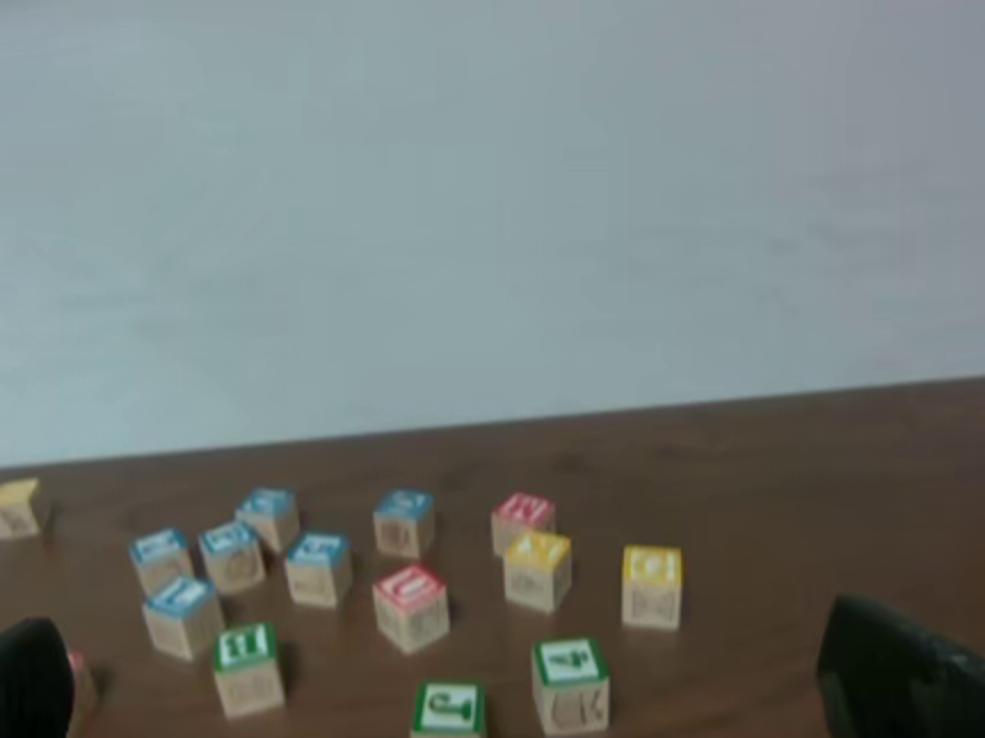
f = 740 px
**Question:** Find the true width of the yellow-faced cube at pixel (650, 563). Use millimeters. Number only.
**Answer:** 29

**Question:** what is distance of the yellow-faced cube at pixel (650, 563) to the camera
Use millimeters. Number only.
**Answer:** 405

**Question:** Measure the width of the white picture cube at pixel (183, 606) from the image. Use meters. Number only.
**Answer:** 0.041

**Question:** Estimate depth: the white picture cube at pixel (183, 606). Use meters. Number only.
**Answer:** 0.405

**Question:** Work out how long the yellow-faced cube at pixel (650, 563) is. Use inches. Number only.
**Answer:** 1.6

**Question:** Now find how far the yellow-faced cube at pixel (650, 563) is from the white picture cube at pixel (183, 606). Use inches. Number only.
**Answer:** 10.1

